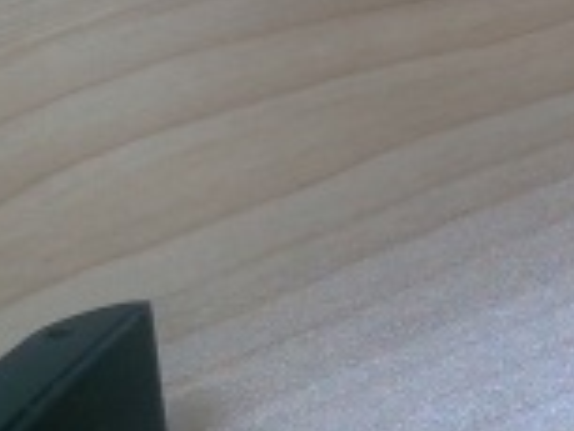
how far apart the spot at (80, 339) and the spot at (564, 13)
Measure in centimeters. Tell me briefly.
approx 4.3 cm
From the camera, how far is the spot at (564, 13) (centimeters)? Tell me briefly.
Somewhere near 6.1 cm.
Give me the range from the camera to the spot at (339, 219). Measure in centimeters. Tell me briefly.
Estimated at 5.5 cm.
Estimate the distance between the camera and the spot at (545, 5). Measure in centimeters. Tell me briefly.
Roughly 6.2 cm from the viewpoint.
